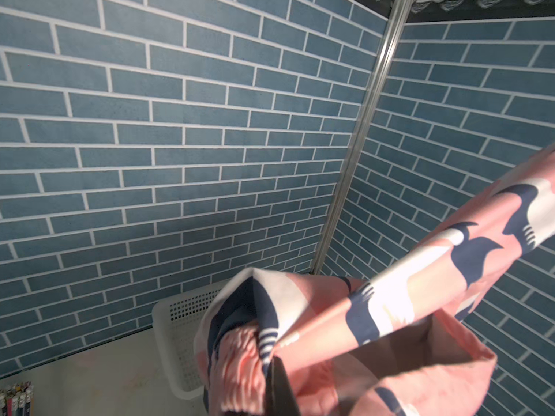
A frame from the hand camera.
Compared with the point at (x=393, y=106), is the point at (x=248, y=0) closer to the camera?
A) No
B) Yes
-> B
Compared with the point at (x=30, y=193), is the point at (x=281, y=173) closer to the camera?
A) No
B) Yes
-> A
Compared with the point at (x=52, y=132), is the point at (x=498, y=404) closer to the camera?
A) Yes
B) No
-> B
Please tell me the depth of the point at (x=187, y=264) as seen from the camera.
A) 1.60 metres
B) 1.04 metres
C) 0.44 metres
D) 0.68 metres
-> D
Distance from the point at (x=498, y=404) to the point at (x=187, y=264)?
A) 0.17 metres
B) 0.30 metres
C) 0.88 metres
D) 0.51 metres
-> C
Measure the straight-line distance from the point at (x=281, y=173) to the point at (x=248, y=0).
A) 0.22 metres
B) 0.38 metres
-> B
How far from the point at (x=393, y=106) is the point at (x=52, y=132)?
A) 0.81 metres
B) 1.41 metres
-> A
